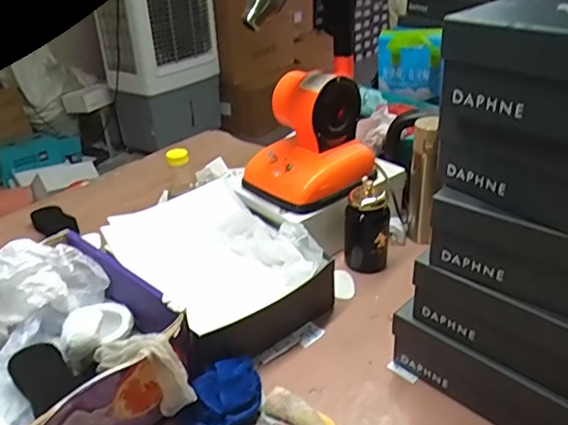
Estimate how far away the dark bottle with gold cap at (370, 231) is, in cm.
95.5
